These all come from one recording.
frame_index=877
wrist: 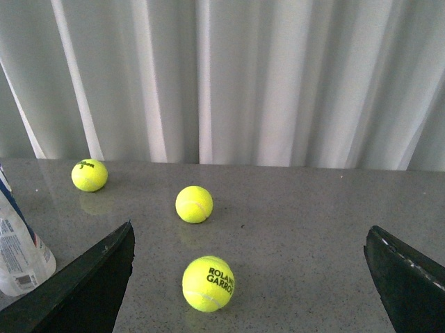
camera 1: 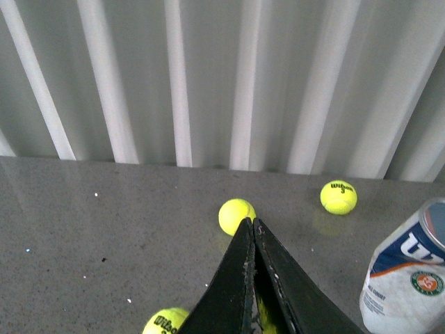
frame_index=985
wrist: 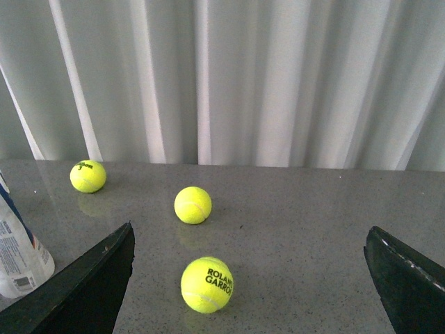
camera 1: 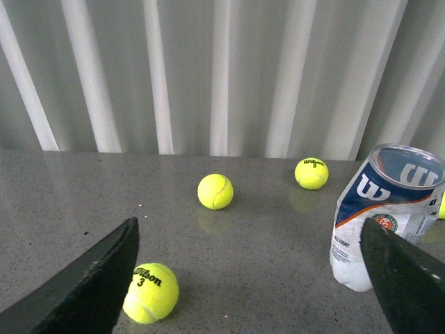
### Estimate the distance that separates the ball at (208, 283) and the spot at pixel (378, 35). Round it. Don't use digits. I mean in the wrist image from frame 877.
fifty-seven centimetres

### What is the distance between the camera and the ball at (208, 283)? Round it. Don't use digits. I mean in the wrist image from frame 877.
thirty-three centimetres

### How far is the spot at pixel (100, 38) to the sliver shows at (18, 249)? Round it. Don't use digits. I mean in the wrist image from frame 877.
forty-five centimetres

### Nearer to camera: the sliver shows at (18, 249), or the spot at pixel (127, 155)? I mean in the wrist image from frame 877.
the sliver shows at (18, 249)

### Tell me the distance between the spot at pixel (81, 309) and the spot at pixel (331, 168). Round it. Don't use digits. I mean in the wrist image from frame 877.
seventy-one centimetres

